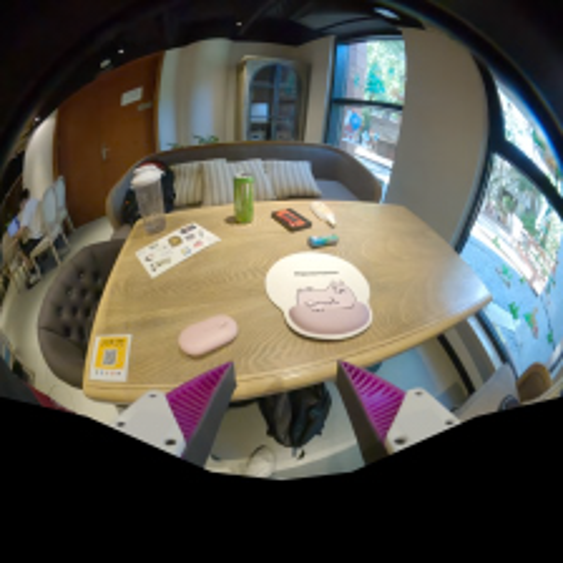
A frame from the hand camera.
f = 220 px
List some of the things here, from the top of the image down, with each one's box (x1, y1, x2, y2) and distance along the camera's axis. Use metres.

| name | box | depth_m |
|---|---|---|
| striped pillow | [201, 158, 276, 206] | 1.238 |
| striped pillow | [264, 161, 322, 199] | 1.350 |
| black backpack | [121, 161, 176, 226] | 1.068 |
| striped pillow | [171, 161, 204, 209] | 1.290 |
| clear plastic cup | [131, 166, 166, 234] | 0.472 |
| green can | [234, 173, 254, 224] | 0.556 |
| white plastic tube | [312, 201, 337, 226] | 0.726 |
| black and red box | [271, 209, 312, 231] | 0.645 |
| blue cylindrical object | [309, 234, 339, 249] | 0.560 |
| cat mouse pad | [266, 251, 372, 339] | 0.440 |
| pink oval case | [178, 314, 239, 357] | 0.342 |
| yellow QR code card | [90, 334, 131, 382] | 0.296 |
| black backpack | [259, 385, 332, 450] | 0.723 |

